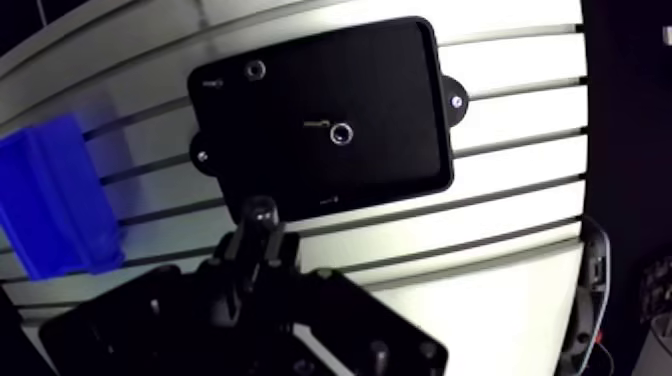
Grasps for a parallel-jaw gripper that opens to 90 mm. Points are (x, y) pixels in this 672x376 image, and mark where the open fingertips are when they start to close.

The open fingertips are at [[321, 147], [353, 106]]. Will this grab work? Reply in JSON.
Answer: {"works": true}

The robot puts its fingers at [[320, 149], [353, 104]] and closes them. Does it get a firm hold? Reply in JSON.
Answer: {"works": true}

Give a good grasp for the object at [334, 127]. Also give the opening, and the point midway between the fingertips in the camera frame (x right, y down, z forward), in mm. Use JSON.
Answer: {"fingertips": [[318, 159], [361, 98]], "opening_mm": 63, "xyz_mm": [6, -57, 312]}

